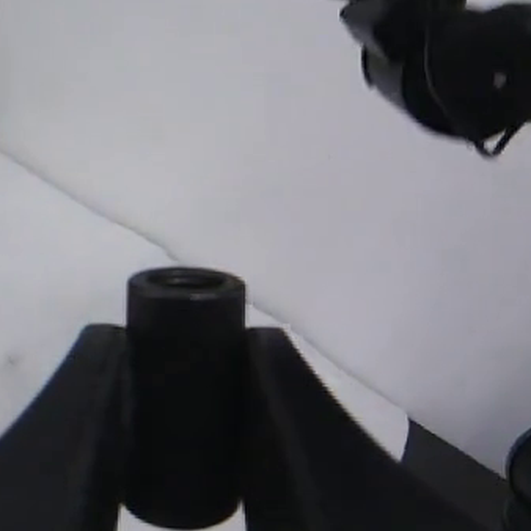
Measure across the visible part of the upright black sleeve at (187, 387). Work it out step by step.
Actual span ≈ 3.5 cm
Edge pixels: (186, 530), (188, 267)
Span in the image = √((188 - 186)² + (530 - 267)²) = 263 px
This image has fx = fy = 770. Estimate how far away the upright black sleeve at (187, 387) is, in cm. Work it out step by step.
Distance = focal length · actual span / span in the image = 770 · 3.5 / 263 = 10.2 cm
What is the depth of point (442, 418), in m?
0.76
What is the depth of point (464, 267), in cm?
71.8
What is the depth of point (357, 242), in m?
0.76
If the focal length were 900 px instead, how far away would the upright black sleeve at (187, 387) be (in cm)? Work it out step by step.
Distance = focal length · actual span / span in the image = 900 · 3.5 / 263 = 12.0 cm
